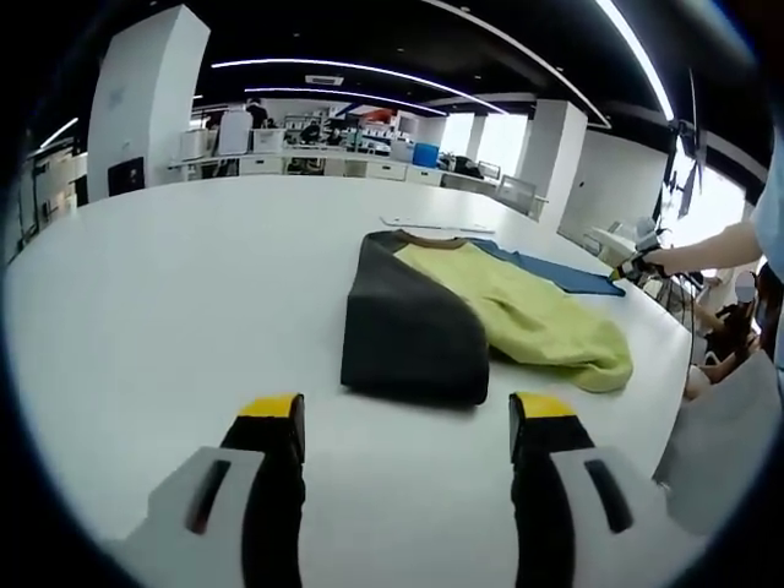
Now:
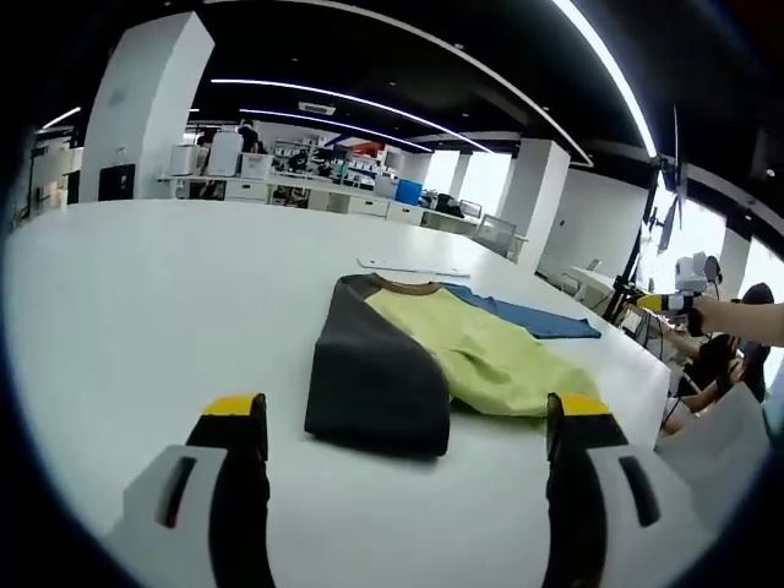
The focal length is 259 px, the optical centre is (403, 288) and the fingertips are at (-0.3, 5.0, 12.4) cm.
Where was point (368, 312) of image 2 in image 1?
[398, 266]
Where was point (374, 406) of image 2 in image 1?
[411, 354]
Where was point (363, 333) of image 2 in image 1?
[395, 285]
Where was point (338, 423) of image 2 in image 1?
[374, 375]
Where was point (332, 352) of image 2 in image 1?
[365, 304]
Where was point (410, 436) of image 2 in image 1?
[449, 384]
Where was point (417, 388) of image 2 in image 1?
[453, 337]
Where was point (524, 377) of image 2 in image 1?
[557, 328]
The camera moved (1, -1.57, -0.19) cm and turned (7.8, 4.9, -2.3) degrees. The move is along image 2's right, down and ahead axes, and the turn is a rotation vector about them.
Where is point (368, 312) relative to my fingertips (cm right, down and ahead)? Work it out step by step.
In image 1: (398, 266)
Lens distortion: too large to triangulate
Estimated depth: about 30.6 cm
Right of the camera: about -4.3 cm
Down from the camera: about 2.9 cm
From the fingertips = (right, down, depth) - fingertips = (-4.3, 2.9, 30.6) - (-0.3, 5.0, 12.4) = (-4.0, -2.1, 18.2) cm
Is that point where the fingertips would close? no
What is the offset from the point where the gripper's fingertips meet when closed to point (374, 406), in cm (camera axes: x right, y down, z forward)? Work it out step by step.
In image 1: (411, 354)
Lens distortion: too large to triangulate
Estimated depth: about 18.2 cm
Right of the camera: about -2.3 cm
Down from the camera: about 9.0 cm
From the fingertips = (right, down, depth) - fingertips = (-2.3, 9.0, 18.2) - (-0.3, 5.0, 12.4) = (-2.0, 4.0, 5.8) cm
Is that point where the fingertips would close? no
